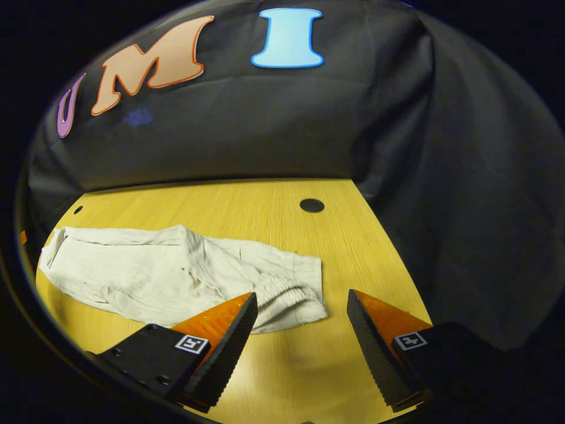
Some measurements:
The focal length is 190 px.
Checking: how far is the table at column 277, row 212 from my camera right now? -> I'd estimate 39.6 cm.
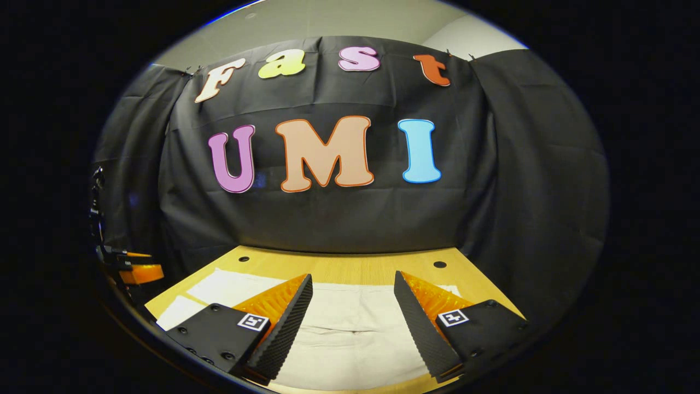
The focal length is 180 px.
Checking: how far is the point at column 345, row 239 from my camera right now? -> I'd estimate 71.4 cm.
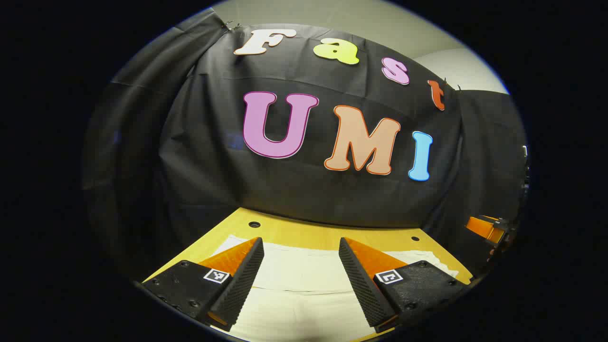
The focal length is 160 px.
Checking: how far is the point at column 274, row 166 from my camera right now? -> I'd estimate 65.6 cm.
